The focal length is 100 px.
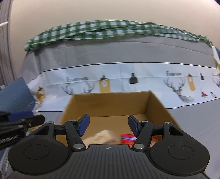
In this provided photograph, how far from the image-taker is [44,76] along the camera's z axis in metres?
0.525

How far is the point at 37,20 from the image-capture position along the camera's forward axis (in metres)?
0.519

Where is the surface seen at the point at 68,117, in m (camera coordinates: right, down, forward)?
(-0.119, 0.074, 0.281)

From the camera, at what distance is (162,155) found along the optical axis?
0.045m

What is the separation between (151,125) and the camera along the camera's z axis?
0.084 m

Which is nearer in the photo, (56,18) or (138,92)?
(138,92)

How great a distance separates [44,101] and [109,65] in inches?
16.71

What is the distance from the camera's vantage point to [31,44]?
440 mm

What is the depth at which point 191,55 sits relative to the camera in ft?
1.860

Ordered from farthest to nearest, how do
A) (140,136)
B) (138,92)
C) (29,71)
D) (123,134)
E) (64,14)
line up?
1. (64,14)
2. (29,71)
3. (138,92)
4. (123,134)
5. (140,136)

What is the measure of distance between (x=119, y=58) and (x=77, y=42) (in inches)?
10.31

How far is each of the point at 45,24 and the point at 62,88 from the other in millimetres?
539

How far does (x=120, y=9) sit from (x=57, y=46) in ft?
1.647

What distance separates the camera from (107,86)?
1.872ft

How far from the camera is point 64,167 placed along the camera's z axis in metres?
0.037

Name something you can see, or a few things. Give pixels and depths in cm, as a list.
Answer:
- green checked cloth (110, 28): 51.0 cm
- pale beige snack (103, 135): 27.6 cm
- open cardboard box (110, 104): 36.4 cm

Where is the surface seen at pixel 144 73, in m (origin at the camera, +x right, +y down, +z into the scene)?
(0.205, -0.114, 0.573)

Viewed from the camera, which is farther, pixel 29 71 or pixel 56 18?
pixel 56 18
